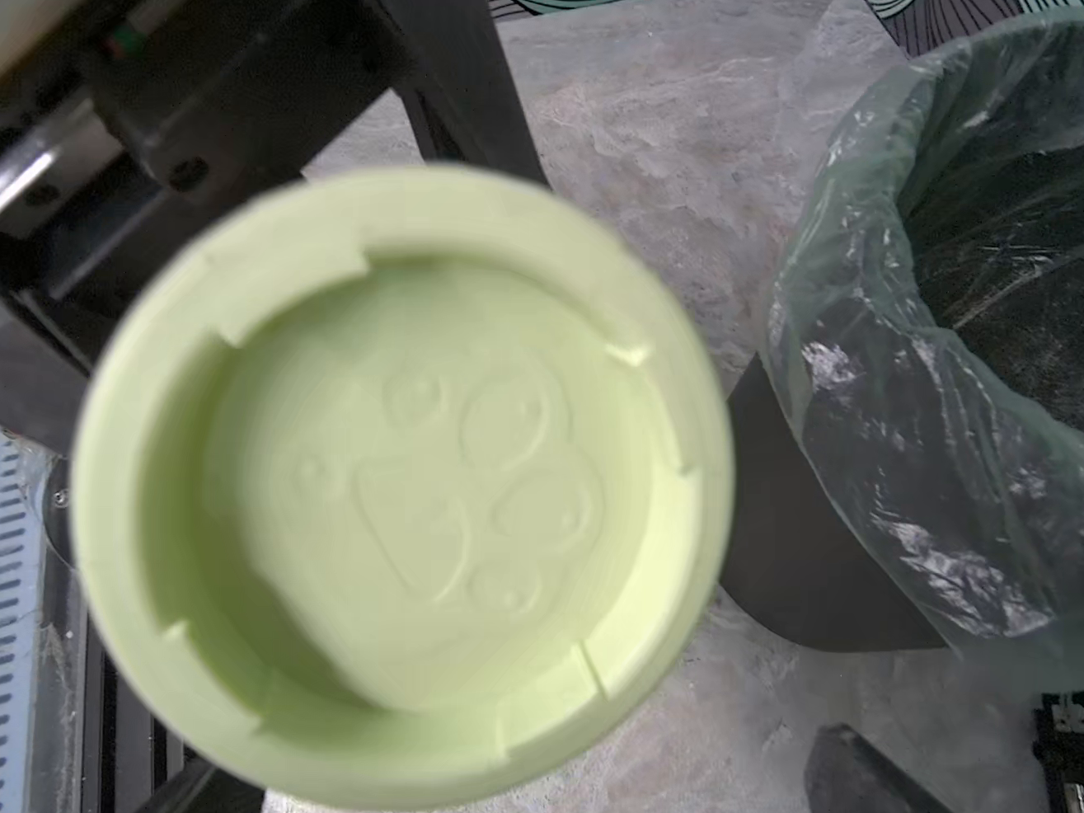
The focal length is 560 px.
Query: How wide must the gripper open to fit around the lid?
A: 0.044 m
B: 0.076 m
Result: B
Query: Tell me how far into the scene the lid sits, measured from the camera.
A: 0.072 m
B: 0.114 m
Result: A
